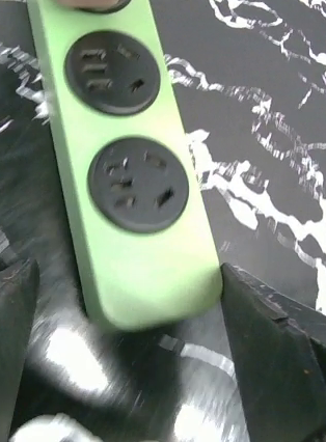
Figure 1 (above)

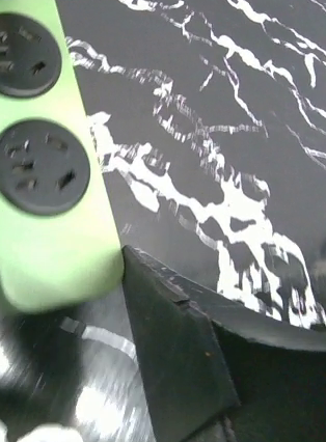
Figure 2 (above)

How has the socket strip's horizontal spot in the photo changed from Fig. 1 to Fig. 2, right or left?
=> left
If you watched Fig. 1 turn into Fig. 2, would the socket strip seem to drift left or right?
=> left
